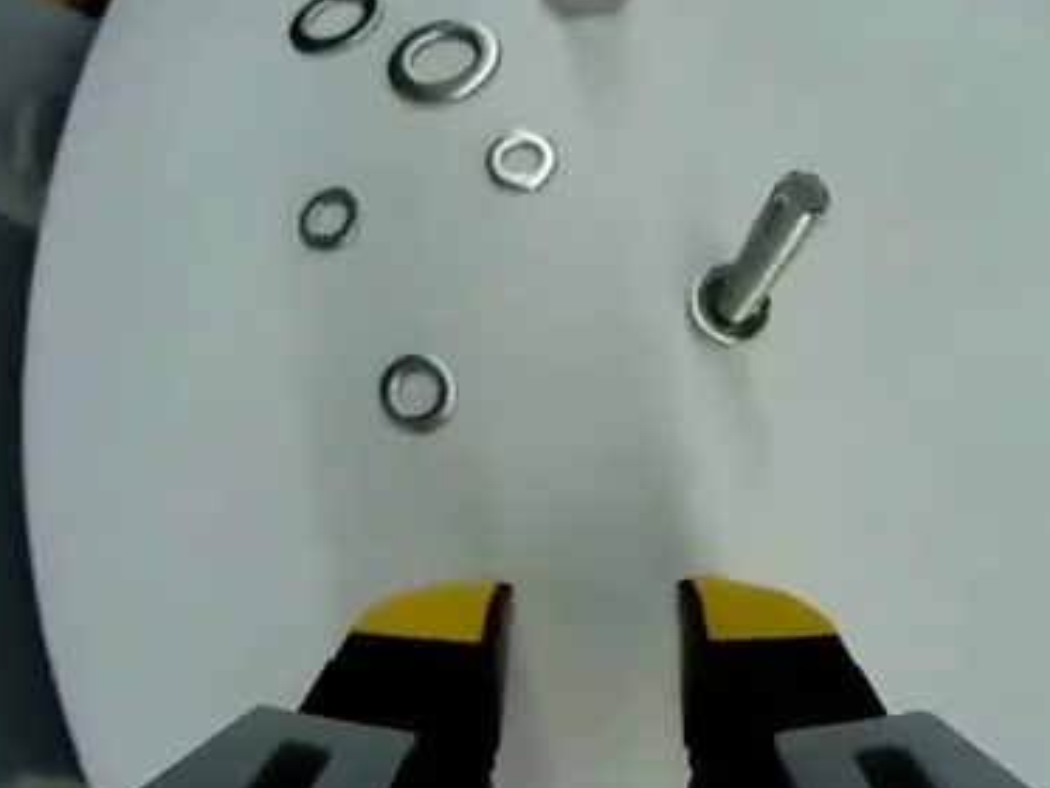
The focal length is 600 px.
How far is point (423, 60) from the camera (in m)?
0.175
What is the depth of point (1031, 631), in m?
0.114
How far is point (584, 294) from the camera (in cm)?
14.8
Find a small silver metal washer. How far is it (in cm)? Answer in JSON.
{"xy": [415, 367], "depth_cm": 14.3}
